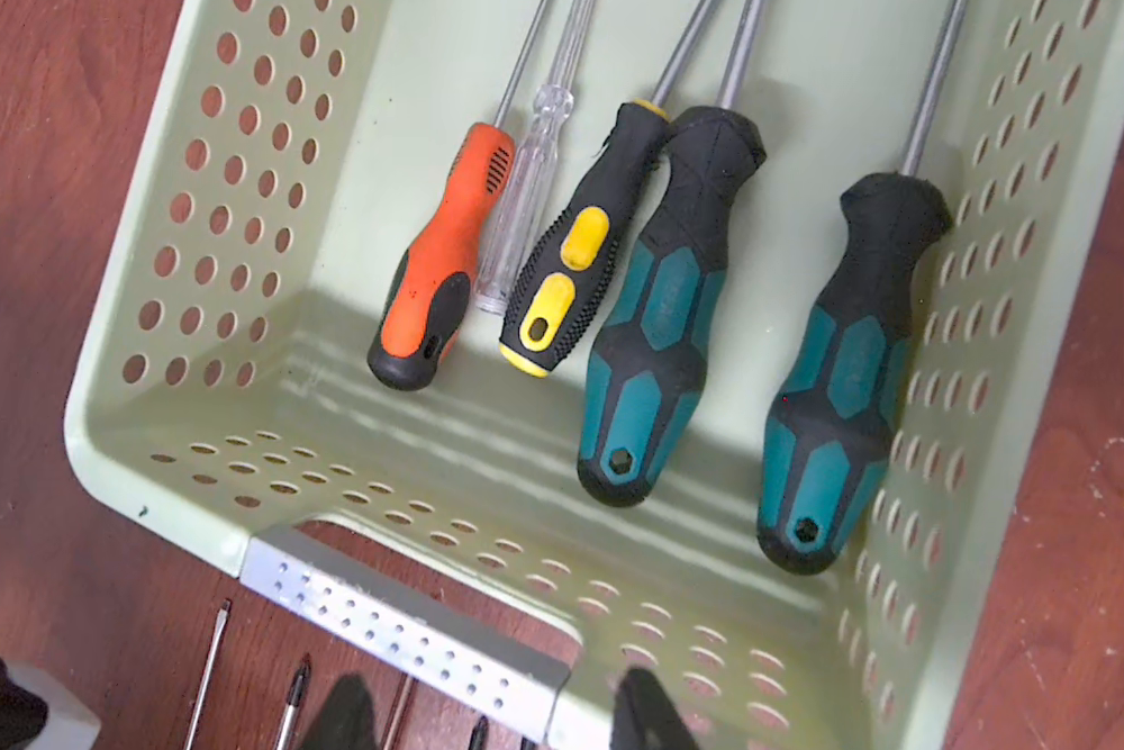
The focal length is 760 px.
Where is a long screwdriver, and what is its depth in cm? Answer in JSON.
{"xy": [652, 340], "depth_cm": 20.7}
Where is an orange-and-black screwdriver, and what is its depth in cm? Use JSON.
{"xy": [435, 279], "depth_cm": 23.6}
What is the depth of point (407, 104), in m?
0.272
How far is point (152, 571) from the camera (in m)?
0.288
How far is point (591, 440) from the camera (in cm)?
21.2
